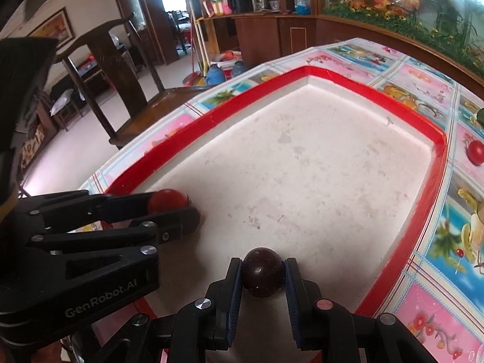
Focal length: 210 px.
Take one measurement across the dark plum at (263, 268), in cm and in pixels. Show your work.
True size ≈ 2.8 cm
Edges: (263, 247), (263, 298)
Size in the image = 298 − 247 = 51 px
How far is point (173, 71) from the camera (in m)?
2.30
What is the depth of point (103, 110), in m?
2.10
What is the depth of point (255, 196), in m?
0.16
